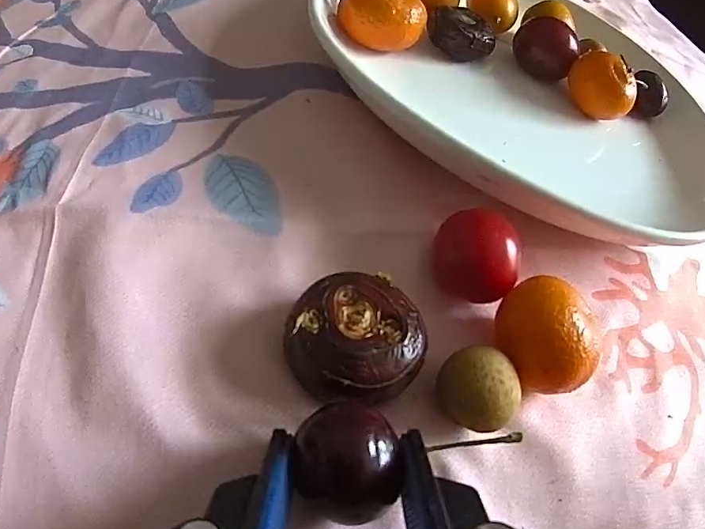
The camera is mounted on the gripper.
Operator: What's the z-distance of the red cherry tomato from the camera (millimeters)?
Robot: It's 149 mm away.
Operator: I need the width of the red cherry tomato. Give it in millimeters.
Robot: Maybe 29 mm.
